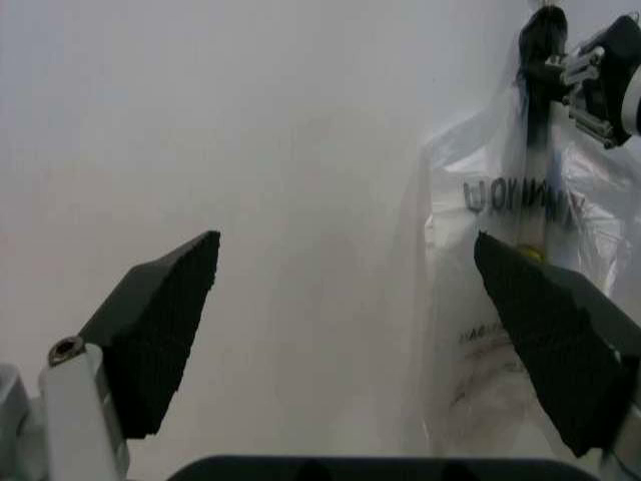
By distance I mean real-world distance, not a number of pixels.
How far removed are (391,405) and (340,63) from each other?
0.383 metres

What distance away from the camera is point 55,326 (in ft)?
1.574

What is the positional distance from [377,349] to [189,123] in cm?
35.7

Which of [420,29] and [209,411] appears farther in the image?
[209,411]

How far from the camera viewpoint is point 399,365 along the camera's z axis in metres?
0.493

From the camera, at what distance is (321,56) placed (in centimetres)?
41.9

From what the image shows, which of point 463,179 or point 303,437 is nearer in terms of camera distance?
point 463,179

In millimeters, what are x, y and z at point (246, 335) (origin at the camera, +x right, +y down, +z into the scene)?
(-107, 103, 485)

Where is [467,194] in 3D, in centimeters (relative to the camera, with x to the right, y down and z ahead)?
(17.6, -4.3, 38.4)

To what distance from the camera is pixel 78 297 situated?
472 mm

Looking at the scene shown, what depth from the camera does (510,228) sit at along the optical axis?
40.7 centimetres

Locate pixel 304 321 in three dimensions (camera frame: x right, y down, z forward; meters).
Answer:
(-0.020, 0.086, 0.482)

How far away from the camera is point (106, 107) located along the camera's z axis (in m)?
0.427

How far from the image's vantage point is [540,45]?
0.388 m

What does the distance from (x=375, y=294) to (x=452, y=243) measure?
134mm

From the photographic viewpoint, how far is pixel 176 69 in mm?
420

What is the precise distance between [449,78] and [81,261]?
544mm

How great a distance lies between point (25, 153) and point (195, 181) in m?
0.230

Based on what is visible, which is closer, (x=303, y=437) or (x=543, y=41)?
(x=543, y=41)

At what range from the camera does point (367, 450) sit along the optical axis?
51.6 cm

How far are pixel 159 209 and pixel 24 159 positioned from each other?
185 millimetres
